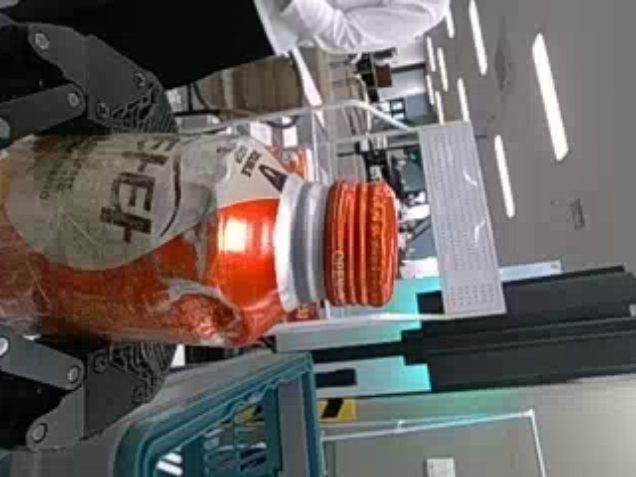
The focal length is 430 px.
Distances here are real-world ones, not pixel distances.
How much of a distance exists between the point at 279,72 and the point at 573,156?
2.926 metres

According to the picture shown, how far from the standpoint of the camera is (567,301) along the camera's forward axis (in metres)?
1.353

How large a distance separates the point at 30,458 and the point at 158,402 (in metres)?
0.057

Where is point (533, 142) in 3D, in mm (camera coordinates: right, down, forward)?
(2445, -1094, 4755)

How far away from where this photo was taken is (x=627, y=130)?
288.2cm

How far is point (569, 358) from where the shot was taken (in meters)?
1.332

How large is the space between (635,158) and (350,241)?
136.59 inches

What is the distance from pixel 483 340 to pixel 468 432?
895 millimetres

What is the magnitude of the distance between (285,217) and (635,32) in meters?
3.562

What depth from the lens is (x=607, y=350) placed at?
1.303 meters

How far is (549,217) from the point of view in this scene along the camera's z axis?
4442 millimetres

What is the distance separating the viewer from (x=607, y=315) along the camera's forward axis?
4.157 feet

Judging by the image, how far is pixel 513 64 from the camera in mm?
5205

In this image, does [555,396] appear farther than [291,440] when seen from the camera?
Yes

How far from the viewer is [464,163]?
1.498 meters

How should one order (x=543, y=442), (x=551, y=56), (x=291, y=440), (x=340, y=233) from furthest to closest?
(x=551, y=56) → (x=543, y=442) → (x=291, y=440) → (x=340, y=233)

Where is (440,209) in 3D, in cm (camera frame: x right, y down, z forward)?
(42.7, -10.1, 148.4)

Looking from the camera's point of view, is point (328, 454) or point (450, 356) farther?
point (328, 454)

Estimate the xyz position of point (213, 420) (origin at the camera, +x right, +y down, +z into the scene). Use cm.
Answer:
(-6.0, 10.6, 25.2)

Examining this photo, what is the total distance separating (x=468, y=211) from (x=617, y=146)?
234.8 centimetres

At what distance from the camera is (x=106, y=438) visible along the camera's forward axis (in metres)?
0.191

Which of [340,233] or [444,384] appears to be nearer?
[340,233]

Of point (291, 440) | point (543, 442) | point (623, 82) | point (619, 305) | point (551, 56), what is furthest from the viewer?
point (551, 56)
